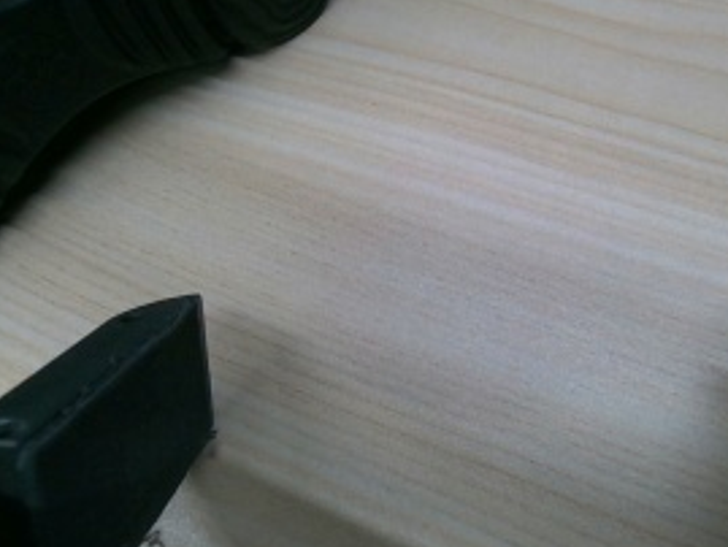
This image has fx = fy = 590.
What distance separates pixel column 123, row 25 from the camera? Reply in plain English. Its depth is about 11.1 cm.
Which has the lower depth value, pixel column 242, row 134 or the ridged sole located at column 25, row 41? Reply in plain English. It looks like the ridged sole located at column 25, row 41 is nearer.
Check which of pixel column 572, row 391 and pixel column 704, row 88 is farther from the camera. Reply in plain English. Pixel column 704, row 88 sits farther back.
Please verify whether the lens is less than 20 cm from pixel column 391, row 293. yes
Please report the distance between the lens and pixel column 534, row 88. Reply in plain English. Its depth is about 12.7 cm.
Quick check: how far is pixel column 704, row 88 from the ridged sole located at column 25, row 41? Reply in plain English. The distance is about 13.2 cm.
